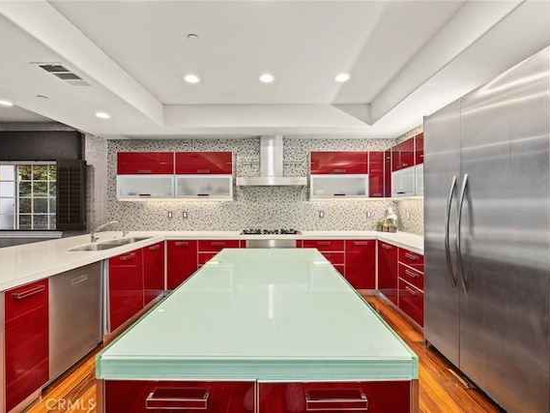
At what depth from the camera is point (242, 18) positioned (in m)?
2.20

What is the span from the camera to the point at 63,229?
4659mm

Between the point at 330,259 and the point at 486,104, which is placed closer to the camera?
the point at 486,104

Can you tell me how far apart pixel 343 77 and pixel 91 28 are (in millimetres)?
2283

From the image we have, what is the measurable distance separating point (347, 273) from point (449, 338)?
197 centimetres

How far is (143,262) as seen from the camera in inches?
143

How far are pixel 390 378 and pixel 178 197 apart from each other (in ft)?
13.6

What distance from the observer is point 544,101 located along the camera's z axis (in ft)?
4.94

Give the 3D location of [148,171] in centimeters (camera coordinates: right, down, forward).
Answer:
(-186, -51, 450)

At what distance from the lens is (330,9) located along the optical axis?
6.91 feet

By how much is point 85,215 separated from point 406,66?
474cm

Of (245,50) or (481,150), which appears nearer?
(481,150)

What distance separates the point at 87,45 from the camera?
2.44 metres

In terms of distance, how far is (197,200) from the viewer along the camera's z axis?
4.85 m

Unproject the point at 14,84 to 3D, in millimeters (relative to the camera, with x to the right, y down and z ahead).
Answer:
(-2208, -1034, 2596)

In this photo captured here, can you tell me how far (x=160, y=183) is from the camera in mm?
4517

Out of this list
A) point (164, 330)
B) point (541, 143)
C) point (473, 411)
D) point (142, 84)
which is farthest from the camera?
point (142, 84)

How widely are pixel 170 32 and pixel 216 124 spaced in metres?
1.74

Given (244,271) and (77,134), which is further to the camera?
(77,134)

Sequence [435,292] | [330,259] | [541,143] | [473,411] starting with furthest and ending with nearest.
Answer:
[330,259] > [435,292] > [473,411] > [541,143]

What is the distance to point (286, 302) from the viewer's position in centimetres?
111

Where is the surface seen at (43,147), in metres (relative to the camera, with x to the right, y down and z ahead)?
(-3.68, -0.93, 4.85)

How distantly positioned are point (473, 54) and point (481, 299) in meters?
1.65
